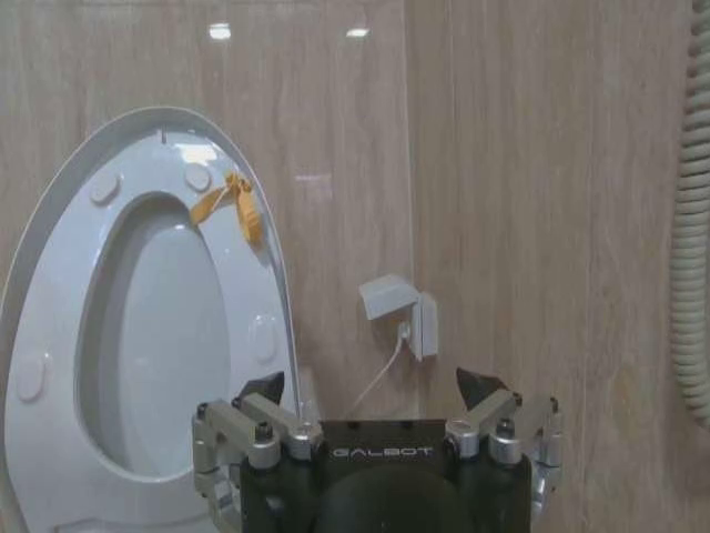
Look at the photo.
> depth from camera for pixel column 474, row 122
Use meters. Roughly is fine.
0.53 m
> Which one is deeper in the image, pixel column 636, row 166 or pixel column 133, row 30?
Pixel column 133, row 30
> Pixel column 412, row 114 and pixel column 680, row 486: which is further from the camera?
Pixel column 412, row 114
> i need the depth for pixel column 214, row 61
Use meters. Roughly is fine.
0.78 m
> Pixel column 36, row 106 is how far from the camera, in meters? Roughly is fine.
0.74 m
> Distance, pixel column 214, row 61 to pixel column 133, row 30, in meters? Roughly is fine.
0.17 m
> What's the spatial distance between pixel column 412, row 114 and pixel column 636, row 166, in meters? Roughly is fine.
0.54 m
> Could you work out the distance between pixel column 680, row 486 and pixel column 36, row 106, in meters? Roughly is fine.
1.10 m
